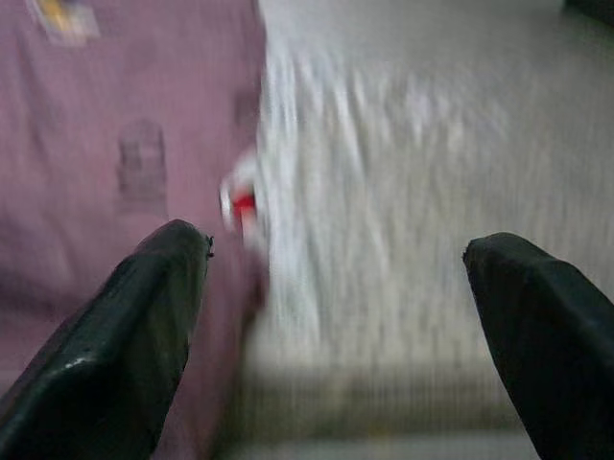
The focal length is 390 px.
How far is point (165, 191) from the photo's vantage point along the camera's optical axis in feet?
1.04

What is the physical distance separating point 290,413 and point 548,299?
0.23 meters

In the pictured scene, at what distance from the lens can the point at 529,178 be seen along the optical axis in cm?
47.7

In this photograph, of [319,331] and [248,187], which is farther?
[248,187]

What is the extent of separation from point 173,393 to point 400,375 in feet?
0.72

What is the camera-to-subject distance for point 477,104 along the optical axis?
616 millimetres

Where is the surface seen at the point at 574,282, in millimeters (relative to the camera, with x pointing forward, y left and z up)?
(70, -47, -10)

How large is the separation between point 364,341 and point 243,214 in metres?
0.14

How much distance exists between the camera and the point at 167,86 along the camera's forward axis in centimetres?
44.0

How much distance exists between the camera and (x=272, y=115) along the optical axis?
1.594 ft

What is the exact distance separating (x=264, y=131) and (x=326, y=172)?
9.5 cm

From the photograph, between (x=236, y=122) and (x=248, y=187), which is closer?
(x=248, y=187)

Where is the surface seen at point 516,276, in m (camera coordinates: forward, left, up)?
(0.078, -0.041, -0.010)

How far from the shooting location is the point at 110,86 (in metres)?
0.43

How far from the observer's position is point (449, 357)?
28.2 centimetres

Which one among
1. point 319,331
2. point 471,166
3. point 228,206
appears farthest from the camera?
point 471,166

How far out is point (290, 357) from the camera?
0.859 feet

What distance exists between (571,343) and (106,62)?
1.773ft

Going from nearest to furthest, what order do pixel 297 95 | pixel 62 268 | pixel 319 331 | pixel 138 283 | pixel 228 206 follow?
pixel 138 283 → pixel 62 268 → pixel 319 331 → pixel 228 206 → pixel 297 95

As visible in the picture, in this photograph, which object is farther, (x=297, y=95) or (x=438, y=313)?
(x=297, y=95)

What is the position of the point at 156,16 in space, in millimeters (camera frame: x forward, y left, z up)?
(601, 233, 323)

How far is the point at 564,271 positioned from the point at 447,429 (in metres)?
0.26

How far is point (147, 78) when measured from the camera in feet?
1.48
